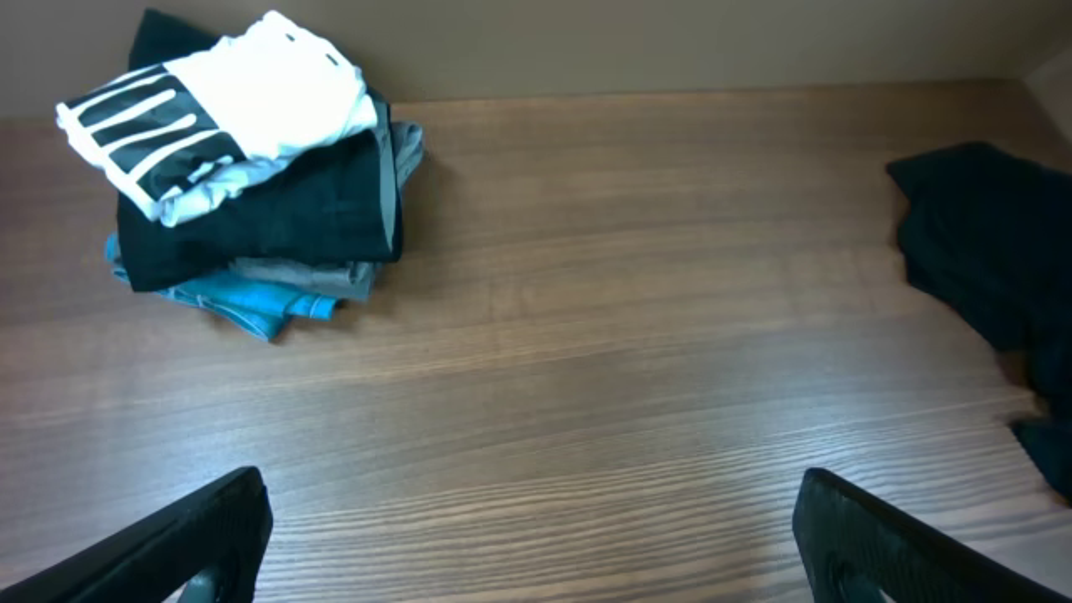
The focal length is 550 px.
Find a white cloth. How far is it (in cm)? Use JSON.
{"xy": [206, 119], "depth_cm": 45.7}
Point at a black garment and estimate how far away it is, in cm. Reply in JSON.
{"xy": [304, 218], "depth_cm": 47.7}
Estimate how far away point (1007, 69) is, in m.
0.872
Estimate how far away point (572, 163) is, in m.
0.709
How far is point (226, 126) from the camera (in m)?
0.458
